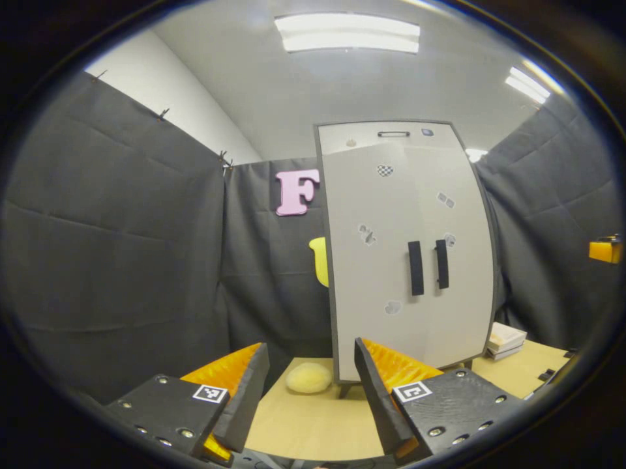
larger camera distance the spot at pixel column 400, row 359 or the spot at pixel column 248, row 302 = the spot at pixel column 248, row 302
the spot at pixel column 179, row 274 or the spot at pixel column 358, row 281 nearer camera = the spot at pixel column 358, row 281
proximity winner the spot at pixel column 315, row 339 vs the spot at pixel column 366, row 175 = the spot at pixel column 366, row 175
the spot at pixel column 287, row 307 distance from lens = 110.0 cm
